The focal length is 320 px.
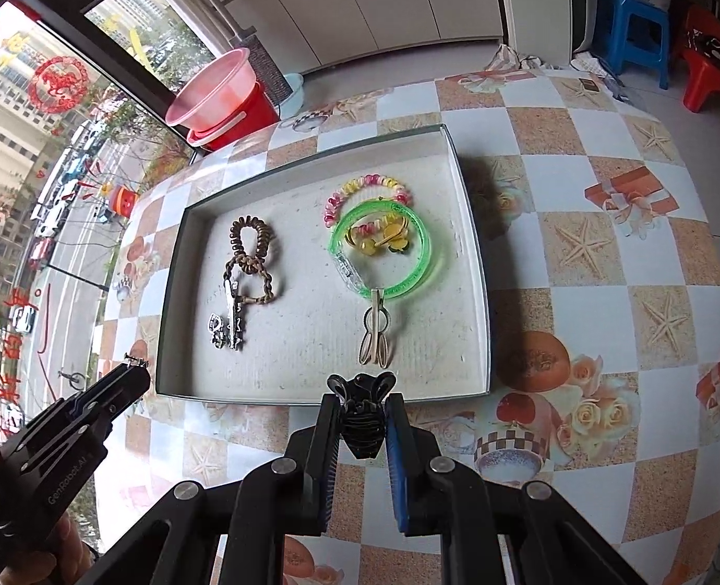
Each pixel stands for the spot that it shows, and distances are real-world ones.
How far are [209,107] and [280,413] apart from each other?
1023mm

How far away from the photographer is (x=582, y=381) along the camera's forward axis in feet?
0.562

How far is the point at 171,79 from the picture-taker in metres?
1.004

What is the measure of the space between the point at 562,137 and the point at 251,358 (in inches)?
13.80

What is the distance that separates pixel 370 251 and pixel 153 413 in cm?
30.4

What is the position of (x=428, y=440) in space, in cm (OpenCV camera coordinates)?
(2.1, 4.5, 8.9)

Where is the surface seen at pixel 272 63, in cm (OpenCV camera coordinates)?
(-38.2, -102.9, 112.1)

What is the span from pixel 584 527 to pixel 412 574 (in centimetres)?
19.3

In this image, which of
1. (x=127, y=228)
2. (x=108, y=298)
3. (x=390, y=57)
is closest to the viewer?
(x=108, y=298)

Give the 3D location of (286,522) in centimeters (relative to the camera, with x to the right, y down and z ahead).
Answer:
(-1.7, 5.2, 5.8)

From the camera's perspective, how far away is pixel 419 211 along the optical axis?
0.830ft

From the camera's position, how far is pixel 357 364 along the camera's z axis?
22.9 cm

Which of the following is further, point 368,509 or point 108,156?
point 108,156

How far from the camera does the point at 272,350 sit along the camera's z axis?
258mm

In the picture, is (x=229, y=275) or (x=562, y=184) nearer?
(x=562, y=184)

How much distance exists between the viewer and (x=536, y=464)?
0.540 feet

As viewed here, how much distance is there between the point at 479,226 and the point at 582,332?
0.363 feet

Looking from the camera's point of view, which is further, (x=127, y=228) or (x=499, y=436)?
(x=127, y=228)

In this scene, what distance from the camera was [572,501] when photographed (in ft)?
0.474

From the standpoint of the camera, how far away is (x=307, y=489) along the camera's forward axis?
66 mm

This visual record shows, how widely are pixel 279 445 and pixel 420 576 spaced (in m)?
0.154

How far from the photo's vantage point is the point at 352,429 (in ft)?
0.353

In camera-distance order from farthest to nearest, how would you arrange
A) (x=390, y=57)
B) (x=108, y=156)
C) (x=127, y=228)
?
(x=108, y=156) > (x=390, y=57) > (x=127, y=228)
